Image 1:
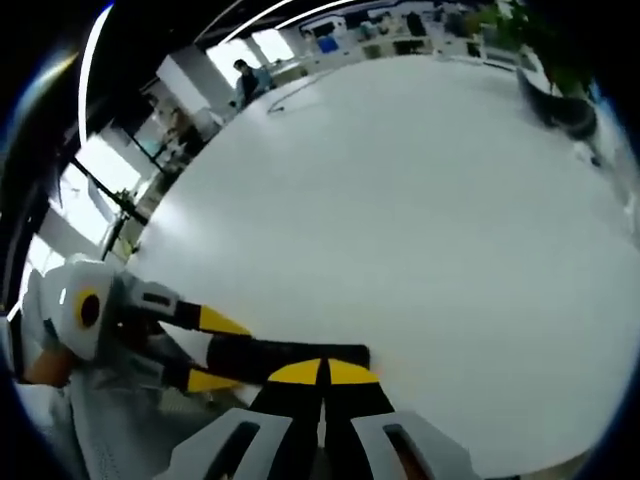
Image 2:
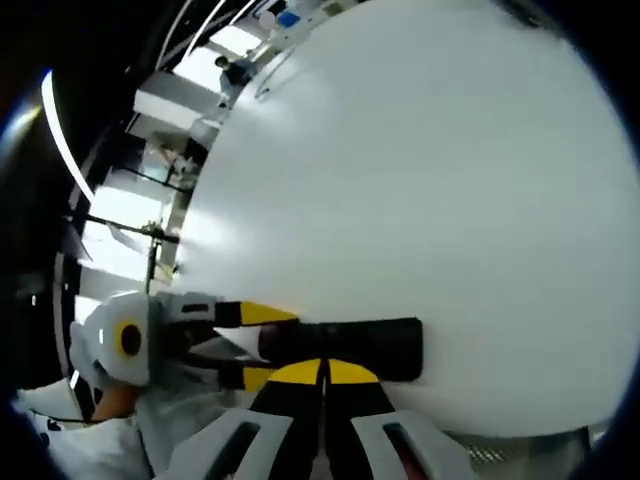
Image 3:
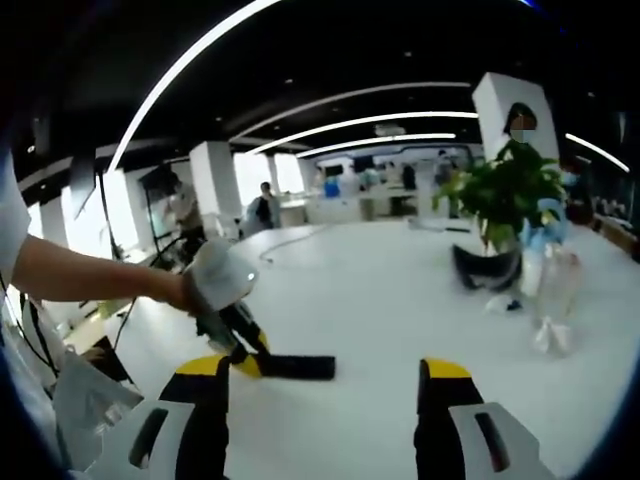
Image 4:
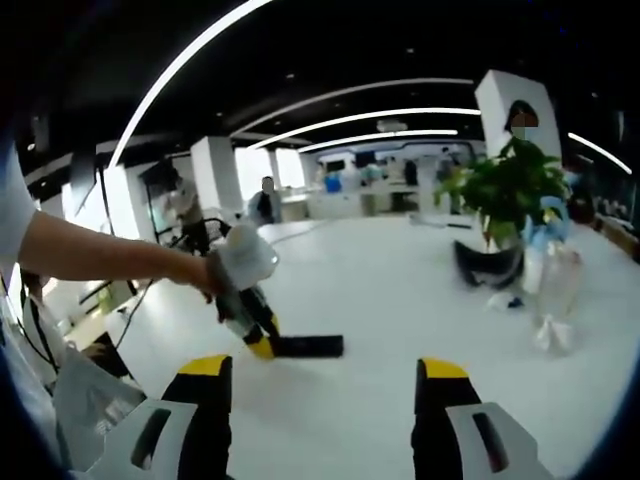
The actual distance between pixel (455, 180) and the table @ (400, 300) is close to 356 millimetres.
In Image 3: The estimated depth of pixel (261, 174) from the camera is 5257 millimetres.
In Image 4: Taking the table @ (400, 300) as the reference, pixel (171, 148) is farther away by 2980 millimetres.
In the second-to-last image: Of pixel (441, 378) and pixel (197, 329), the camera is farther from pixel (197, 329).
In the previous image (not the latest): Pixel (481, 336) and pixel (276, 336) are 359 millimetres apart.
